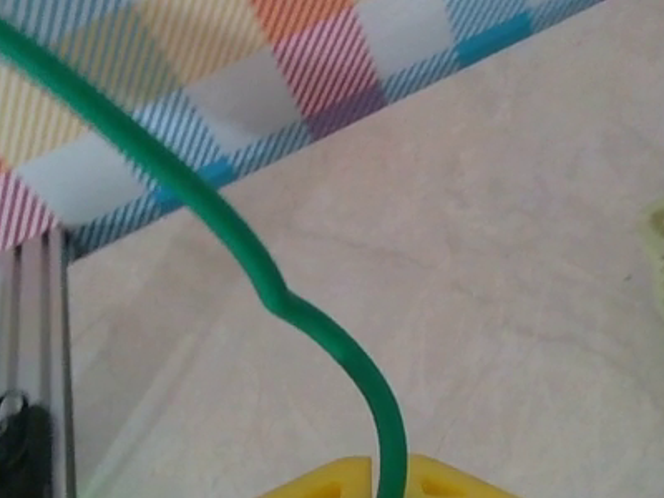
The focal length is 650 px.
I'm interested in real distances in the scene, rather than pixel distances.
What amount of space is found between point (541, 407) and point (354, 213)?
0.225 meters

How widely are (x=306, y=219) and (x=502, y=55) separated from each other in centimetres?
24.7

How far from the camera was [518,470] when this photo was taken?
354mm

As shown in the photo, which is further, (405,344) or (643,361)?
(405,344)

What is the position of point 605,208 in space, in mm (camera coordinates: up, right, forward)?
(29, 193, 449)

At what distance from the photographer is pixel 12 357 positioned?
0.554 m

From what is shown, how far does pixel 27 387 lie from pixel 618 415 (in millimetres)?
433

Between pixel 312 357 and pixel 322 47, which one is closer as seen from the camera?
pixel 312 357

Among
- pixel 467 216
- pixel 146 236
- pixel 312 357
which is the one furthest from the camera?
pixel 146 236

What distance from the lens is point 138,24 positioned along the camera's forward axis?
0.556 m

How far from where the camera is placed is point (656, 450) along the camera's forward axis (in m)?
0.335

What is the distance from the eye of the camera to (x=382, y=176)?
548 millimetres

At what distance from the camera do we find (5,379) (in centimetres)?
53.8

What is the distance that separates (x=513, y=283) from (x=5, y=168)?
459 mm

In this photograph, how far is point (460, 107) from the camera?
1.882 feet

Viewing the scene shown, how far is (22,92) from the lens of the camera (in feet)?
1.851

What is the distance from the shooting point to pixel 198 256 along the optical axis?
22.07 inches

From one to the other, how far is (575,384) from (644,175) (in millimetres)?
176

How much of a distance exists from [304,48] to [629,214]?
0.335m

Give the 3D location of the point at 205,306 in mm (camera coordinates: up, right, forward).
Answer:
(-45, -99, 519)

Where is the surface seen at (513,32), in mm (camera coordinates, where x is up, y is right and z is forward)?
(228, 192, 675)

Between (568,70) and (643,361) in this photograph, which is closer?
(643,361)

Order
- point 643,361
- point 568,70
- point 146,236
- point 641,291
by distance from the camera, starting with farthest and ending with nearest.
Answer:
point 146,236 → point 568,70 → point 641,291 → point 643,361
